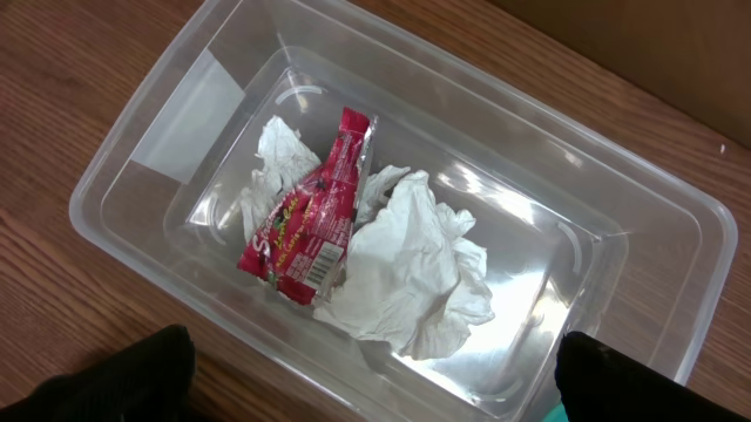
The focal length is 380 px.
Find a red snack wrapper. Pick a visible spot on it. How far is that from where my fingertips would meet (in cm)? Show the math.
Where the fingertips would meet: pixel (372, 346), depth ~ 9.5 cm
Red snack wrapper: pixel (296, 251), depth ~ 26.6 cm
Ahead = object depth - fingertip depth = 26.6 - 9.5 = 17.1 cm
Right of the fingertips ~ -5.5 cm
Down from the fingertips ~ -0.6 cm
Distance = sqrt(ahead**2 + right**2 + down**2) = sqrt(17.1**2 + (-5.5)**2 + (-0.6)**2) = 18.0 cm
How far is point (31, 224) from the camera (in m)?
0.301
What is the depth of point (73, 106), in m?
0.316
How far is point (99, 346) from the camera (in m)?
0.288
